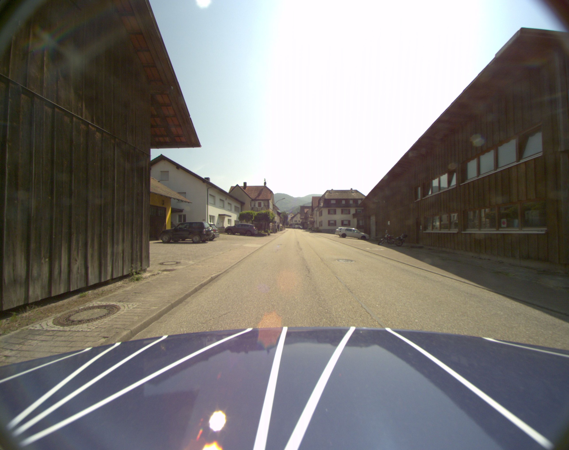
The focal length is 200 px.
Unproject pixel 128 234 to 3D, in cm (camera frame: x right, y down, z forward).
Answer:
(-415, 20, 528)

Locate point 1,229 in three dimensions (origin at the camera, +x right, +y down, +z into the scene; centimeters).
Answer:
(-416, 4, 292)

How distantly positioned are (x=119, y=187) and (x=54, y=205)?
4.98 ft

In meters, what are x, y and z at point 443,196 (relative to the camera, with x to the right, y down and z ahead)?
(9.28, -1.81, 11.74)

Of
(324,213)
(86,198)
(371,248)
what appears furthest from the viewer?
(324,213)

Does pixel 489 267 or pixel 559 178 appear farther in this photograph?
pixel 489 267

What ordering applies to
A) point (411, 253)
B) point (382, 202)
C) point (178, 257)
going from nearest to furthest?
point (178, 257) → point (411, 253) → point (382, 202)

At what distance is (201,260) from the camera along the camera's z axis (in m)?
9.42

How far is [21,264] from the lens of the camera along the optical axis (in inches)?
124

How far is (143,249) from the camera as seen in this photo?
5797 millimetres

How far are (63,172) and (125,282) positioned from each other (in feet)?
9.85

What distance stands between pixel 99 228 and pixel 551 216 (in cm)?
1217

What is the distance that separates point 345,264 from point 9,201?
9144 mm

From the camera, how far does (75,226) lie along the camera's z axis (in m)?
3.95

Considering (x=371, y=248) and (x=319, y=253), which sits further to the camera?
(x=371, y=248)

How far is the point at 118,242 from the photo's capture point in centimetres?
498

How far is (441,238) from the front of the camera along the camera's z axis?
1199 cm

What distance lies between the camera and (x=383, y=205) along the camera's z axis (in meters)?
26.2

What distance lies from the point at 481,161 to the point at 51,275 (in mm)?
14561

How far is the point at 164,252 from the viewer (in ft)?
38.3

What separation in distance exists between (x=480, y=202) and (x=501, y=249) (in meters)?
2.25

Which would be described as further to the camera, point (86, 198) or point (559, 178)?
point (559, 178)

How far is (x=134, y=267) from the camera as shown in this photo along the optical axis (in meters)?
5.45
